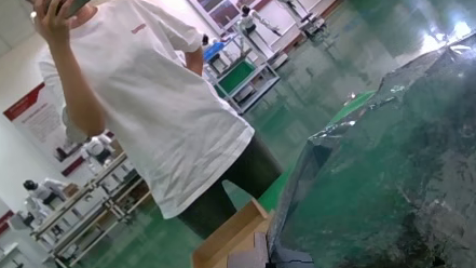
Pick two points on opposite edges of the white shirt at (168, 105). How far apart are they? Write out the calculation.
Real size ≈ 66.8 cm
Edges: (111, 0), (211, 185)
Size in the image = sqrt((211 - 111)^2 + (185 - 0)^2) = 210 px
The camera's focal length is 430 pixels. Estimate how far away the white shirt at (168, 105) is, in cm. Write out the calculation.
Distance = focal length * real size / size in the image = 430 * 66.8 / 210 = 136.8 cm
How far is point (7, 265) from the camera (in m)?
7.26
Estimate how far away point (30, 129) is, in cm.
782.4
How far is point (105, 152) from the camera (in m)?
7.41
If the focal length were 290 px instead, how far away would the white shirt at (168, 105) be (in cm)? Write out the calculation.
Distance = focal length * real size / size in the image = 290 * 66.8 / 210 = 92.2 cm
